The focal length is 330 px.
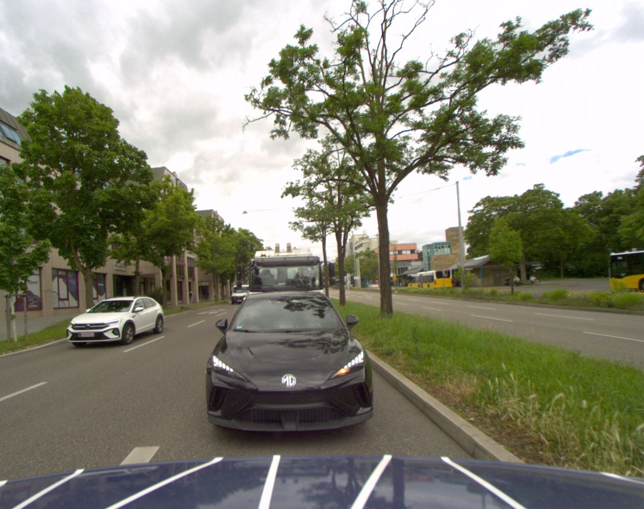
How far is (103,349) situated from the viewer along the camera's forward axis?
9072mm

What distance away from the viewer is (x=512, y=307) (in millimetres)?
21783

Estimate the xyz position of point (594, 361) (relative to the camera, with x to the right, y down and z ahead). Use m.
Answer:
(5.31, 2.17, 7.15)

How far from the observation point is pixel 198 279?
42838 mm

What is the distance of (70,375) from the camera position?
6135 mm

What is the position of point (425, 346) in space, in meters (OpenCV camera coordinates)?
(2.12, 2.00, 7.19)

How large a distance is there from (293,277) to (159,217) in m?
16.3

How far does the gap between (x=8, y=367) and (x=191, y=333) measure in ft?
20.5

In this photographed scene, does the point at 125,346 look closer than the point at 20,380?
No

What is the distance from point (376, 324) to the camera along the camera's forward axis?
1076 cm

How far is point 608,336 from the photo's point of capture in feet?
33.8

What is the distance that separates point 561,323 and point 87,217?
830 inches

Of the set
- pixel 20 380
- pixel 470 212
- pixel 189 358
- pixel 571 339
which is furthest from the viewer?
pixel 470 212

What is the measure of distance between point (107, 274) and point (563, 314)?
3280 centimetres

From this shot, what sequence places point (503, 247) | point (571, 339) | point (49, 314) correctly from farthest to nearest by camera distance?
point (503, 247)
point (49, 314)
point (571, 339)

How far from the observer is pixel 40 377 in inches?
233

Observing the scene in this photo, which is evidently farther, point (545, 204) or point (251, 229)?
point (251, 229)

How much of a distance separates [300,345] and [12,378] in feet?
22.2

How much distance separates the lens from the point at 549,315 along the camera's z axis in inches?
648

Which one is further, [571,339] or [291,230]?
[291,230]

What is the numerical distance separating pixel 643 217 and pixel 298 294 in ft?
103

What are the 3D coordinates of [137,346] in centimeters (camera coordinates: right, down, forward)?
(-595, 295, 954)

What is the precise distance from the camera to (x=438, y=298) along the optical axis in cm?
3347
